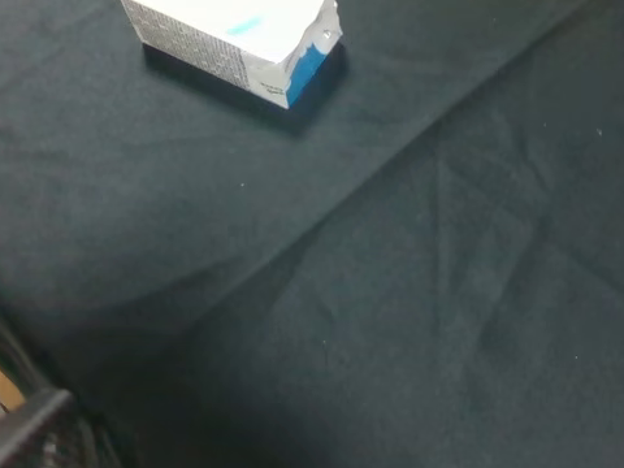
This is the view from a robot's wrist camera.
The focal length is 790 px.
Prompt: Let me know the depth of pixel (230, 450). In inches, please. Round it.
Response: It's roughly 14 in from the lens.

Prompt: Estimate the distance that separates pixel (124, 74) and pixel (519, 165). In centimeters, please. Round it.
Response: Around 24 cm.

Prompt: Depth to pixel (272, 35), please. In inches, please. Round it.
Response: Pixel (272, 35) sits about 17 in away.

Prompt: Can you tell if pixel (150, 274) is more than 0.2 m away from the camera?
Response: yes

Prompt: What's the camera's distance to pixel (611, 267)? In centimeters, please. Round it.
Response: Estimated at 39 cm.

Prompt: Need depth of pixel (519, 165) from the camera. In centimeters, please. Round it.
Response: Approximately 42 cm.

